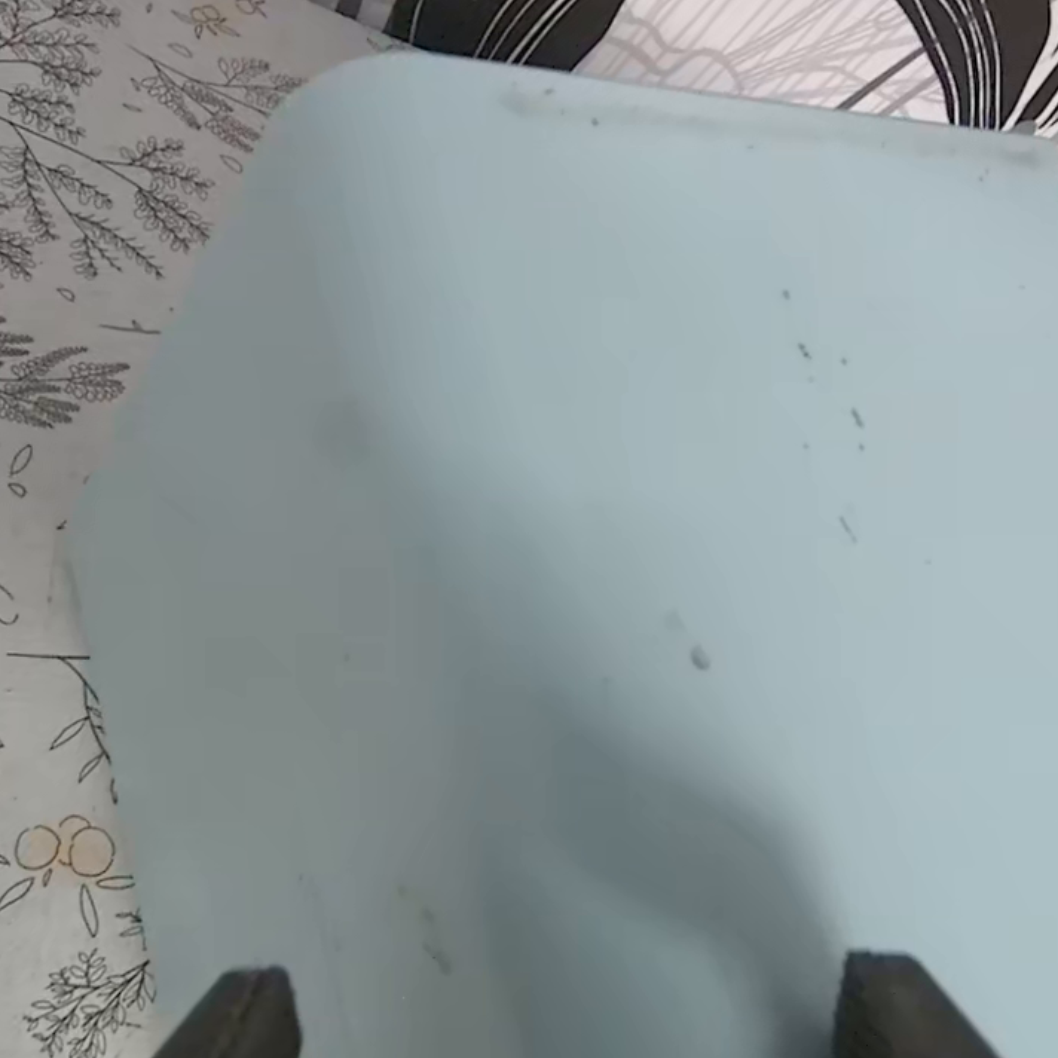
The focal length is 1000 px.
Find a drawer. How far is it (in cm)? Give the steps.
Position in the image: (621, 492)
Endpoints: (372, 58), (828, 1054)
Apparent span = √((828 − 372)² + (1054 − 58)²) = 1095 px
True span ≈ 10.6 cm
Depth = focal length × true span ÷ apparent span = 1000 × 10.6 ÷ 1095 = 9.7 cm
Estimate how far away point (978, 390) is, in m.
0.153
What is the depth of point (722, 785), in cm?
9.8
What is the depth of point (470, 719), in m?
0.096
